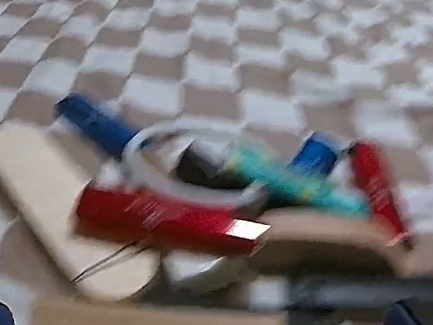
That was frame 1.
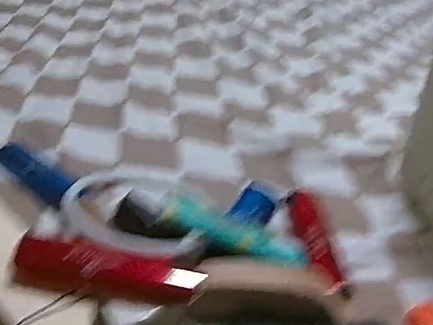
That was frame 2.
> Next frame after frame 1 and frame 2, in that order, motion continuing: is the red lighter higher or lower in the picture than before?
Lower.
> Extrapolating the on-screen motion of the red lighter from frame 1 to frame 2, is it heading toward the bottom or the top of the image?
The bottom.
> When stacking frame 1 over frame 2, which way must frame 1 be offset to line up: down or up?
Down.
